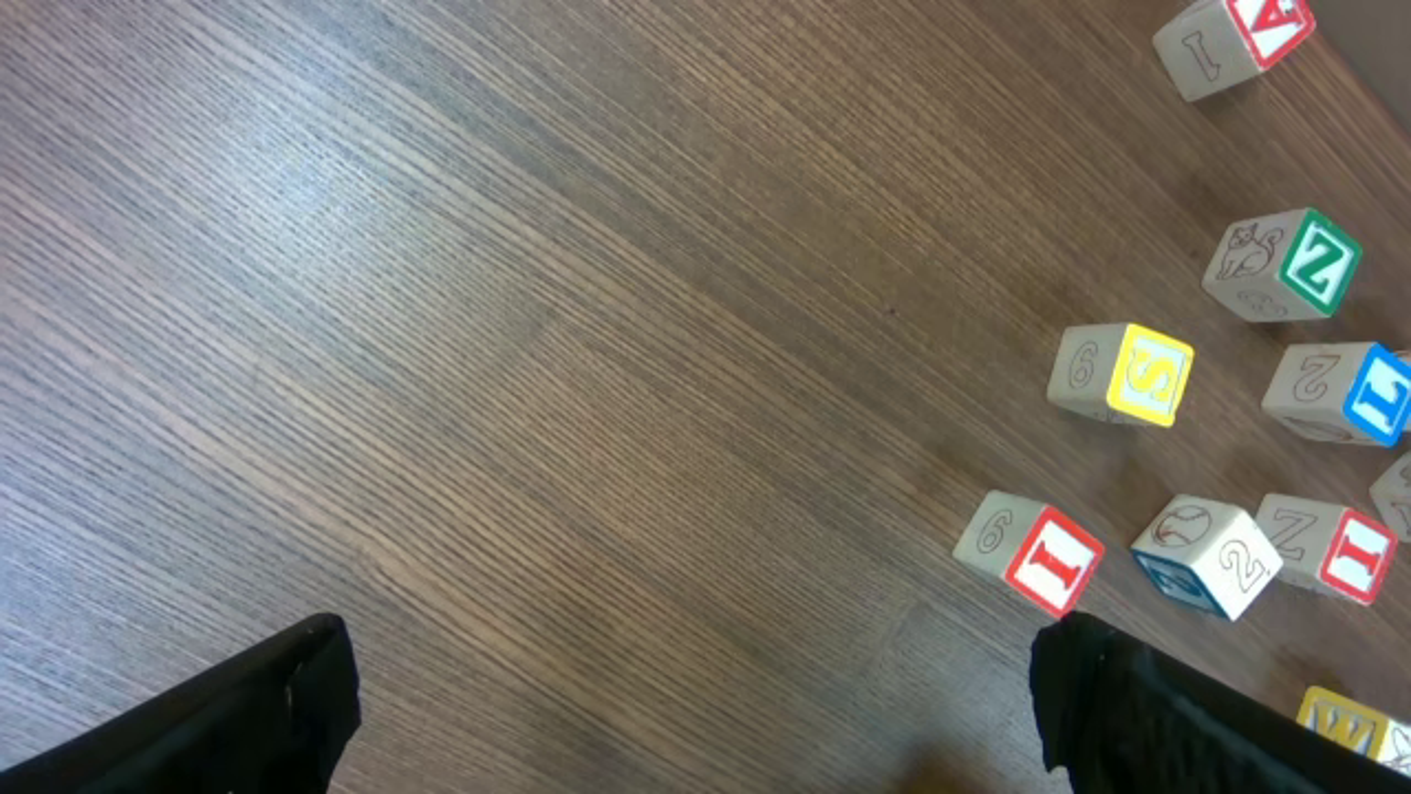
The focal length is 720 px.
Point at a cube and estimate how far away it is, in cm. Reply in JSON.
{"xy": [1207, 559], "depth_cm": 25.2}
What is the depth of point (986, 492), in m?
0.27
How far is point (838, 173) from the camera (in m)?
0.25
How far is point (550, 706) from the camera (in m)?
0.23
